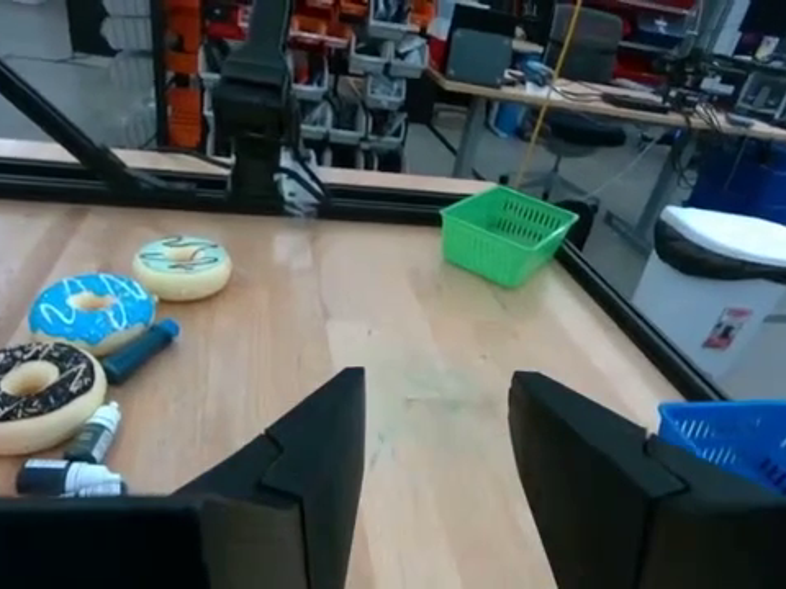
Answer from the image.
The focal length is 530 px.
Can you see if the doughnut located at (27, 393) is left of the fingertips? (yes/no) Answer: yes
